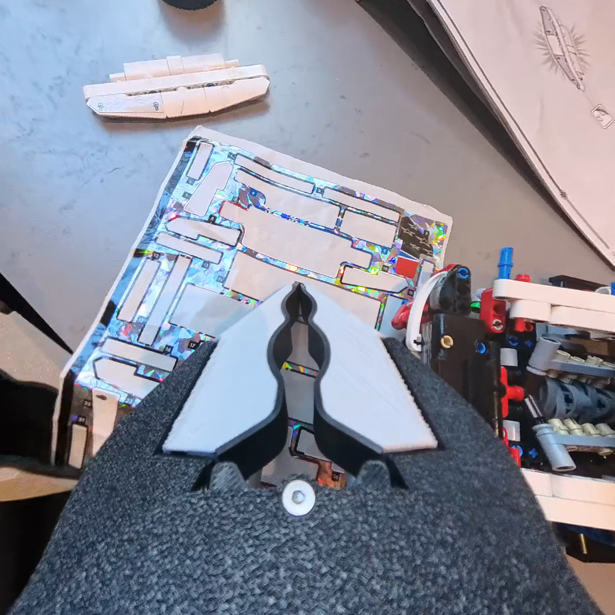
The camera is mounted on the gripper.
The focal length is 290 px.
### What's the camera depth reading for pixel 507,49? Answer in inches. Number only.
7.9

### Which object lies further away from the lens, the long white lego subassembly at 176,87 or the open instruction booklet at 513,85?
open instruction booklet

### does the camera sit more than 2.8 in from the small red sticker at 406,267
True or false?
True.

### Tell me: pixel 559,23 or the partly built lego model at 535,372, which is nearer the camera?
partly built lego model at 535,372

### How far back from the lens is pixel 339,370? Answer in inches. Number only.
3.3

